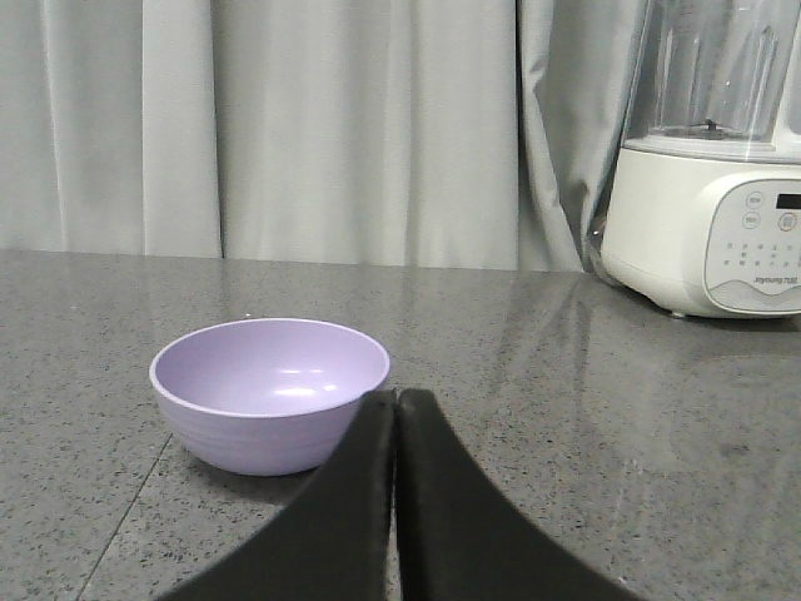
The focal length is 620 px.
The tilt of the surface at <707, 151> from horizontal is 25°.
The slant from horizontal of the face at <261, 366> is 58°.
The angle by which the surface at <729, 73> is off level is 81°.
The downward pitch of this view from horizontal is 18°.
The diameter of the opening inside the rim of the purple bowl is 0.12 m.
